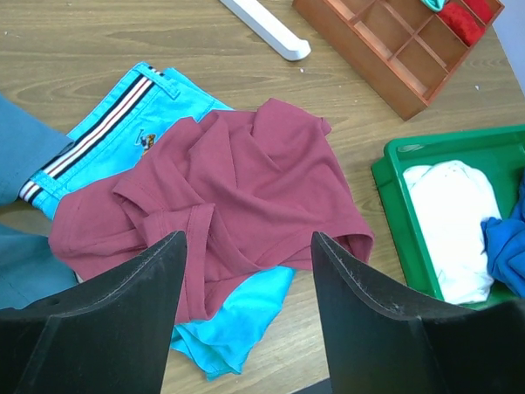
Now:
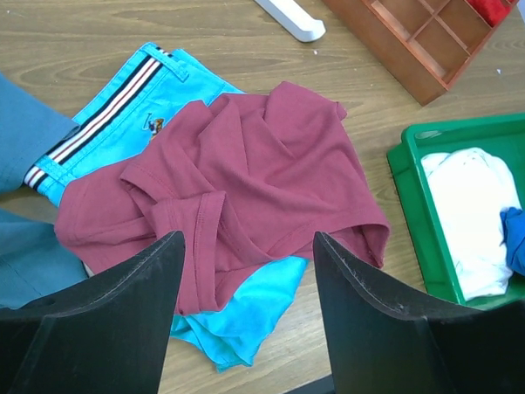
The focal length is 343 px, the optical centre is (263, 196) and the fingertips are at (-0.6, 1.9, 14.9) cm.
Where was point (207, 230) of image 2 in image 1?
[196, 241]
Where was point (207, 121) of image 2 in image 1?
[197, 137]
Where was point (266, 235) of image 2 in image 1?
[254, 245]
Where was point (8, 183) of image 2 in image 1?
[3, 196]
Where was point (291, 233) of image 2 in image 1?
[279, 244]
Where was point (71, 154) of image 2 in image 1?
[65, 168]
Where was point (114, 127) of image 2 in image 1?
[107, 143]
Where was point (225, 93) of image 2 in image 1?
[214, 110]
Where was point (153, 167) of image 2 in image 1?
[144, 181]
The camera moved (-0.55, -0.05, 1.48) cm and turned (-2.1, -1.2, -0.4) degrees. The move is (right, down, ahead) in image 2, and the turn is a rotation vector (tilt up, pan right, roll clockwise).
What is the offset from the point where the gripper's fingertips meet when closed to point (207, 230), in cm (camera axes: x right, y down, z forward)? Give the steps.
Match in image 1: (196, 241)
Lens distortion: small
Corrected for the turn = (196, 241) rotated by (2.1, 1.2, 0.4) degrees = (203, 228)
Parallax in x = 203 - 207 = -4 px, too small to triangulate
Depth by eye ≈ 30.2 cm
Right of the camera = (x - centre x) * depth / focal length = (207 - 263) * 30.2 / 343 = -4.9 cm
Down from the camera = (y - centre y) * depth / focal length = (230 - 196) * 30.2 / 343 = 3.0 cm
Offset = (right, down, depth) - fingertips = (-4.9, 3.0, 30.2) - (-0.6, 1.9, 14.9) = (-4.3, 1.1, 15.3) cm
Would closing now pinch that exact spot? no
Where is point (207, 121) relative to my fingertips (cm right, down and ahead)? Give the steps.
Match in image 1: (197, 137)
Lens distortion: small
Corrected for the turn = (197, 137) rotated by (2.1, 1.2, 0.4) degrees = (204, 124)
Parallax in x = 204 - 207 = -3 px, too small to triangulate
Depth by eye ≈ 34.8 cm
Right of the camera = (x - centre x) * depth / focal length = (207 - 263) * 34.8 / 343 = -5.7 cm
Down from the camera = (y - centre y) * depth / focal length = (121 - 196) * 34.8 / 343 = -7.6 cm
Offset = (right, down, depth) - fingertips = (-5.7, -7.6, 34.8) - (-0.6, 1.9, 14.9) = (-5.1, -9.5, 19.9) cm
Would closing now pinch that exact spot? no
